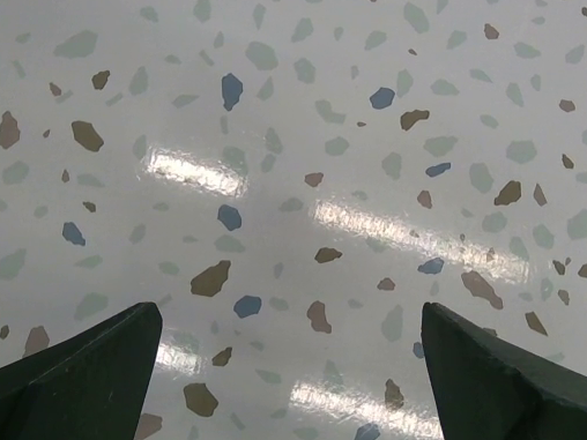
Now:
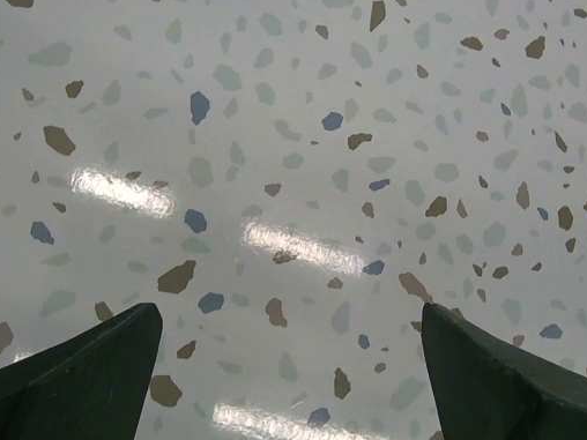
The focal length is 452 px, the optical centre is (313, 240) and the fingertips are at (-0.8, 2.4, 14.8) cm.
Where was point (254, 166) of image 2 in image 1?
[293, 154]
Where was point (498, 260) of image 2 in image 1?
[586, 255]
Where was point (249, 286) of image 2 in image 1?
[288, 288]
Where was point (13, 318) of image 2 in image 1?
[48, 321]
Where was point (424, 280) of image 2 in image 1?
[492, 279]
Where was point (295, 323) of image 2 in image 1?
[340, 329]
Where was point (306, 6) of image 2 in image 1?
out of view
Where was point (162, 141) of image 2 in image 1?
[192, 131]
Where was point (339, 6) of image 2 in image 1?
out of view
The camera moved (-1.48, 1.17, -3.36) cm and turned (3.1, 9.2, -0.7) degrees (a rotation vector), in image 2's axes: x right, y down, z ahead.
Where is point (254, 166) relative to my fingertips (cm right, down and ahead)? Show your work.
Same point in image 1: (293, 154)
Lens distortion: small
Without the rotation = (293, 154) rotated by (-3.1, -9.2, 0.7) degrees = (221, 177)
Disparity in x = 221 - 254 = -33 px
Pixels from centre = 221 - 313 = -92 px
Depth = (focal length · move right - pixels from centre · move ahead) / disparity = (452 · (-1.48) - (-92) · (-3.36)) / (-33) = (-668.96 - 309.12) / (-33) = -978.08 / (-33) = 29.6 cm
Right of the camera = (x - centre x) · depth / focal length = (254 - 313) · 29.6 / 452 = -3.9 cm
Down from the camera = (y - centre y) · depth / focal length = (166 - 240) · 29.6 / 452 = -4.8 cm
Offset = (right, down, depth) - fingertips = (-3.9, -4.8, 29.6) - (-0.8, 2.4, 14.8) = (-3.1, -7.2, 14.8) cm
Between the fingers? no
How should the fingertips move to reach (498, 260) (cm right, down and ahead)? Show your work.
Same point in image 1: (586, 255)
Lens distortion: small
Without the rotation = (586, 255) rotated by (-3.1, -9.2, 0.7) degrees = (495, 280)
Disparity in y = 280 - 260 = 20 px
Pixels from centre = 280 - 240 = 40 px
Depth = (focal length · move down - pixels from centre · move ahead) / disparity = (452 · 1.17 - 40 · (-3.36)) / 20 = (528.84 - (-134.4)) / 20 = 663.24 / 20 = 33.2 cm
Right of the camera = (x - centre x) · depth / focal length = (498 - 313) · 33.2 / 452 = 13.6 cm
Down from the camera = (y - centre y) · depth / focal length = (260 - 240) · 33.2 / 452 = 1.5 cm
Offset = (right, down, depth) - fingertips = (13.6, 1.5, 33.2) - (-0.8, 2.4, 14.8) = (14.4, -0.9, 18.4) cm
Between the fingers? no
